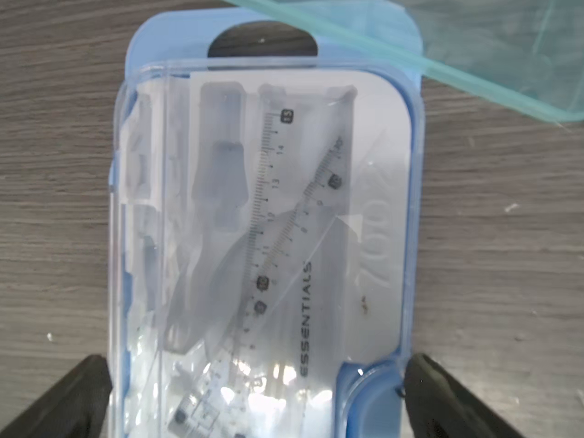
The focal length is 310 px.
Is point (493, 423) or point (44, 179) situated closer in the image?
point (493, 423)

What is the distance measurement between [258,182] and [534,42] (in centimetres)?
9.9

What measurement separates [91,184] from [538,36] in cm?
16.8

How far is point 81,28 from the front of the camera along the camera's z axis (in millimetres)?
112

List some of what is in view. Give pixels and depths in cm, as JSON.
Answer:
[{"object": "ruler", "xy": [278, 167], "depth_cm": 9.1}]

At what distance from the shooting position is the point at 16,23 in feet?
0.371

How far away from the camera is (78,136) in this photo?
4.62 inches

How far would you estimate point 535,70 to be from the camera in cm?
11.0

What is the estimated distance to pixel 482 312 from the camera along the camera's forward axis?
119 mm

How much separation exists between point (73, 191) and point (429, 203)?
0.141 metres

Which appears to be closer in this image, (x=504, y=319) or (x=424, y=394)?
(x=424, y=394)

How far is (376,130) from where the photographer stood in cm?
8.8

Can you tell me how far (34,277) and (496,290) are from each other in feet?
0.603

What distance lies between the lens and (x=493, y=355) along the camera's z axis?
12.0cm

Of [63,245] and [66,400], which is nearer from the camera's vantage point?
[66,400]

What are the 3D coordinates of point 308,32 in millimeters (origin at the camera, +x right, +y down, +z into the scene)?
(5, -63, 110)

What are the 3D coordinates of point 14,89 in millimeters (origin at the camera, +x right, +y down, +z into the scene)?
(-122, -53, 116)

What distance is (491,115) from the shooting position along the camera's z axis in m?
0.112
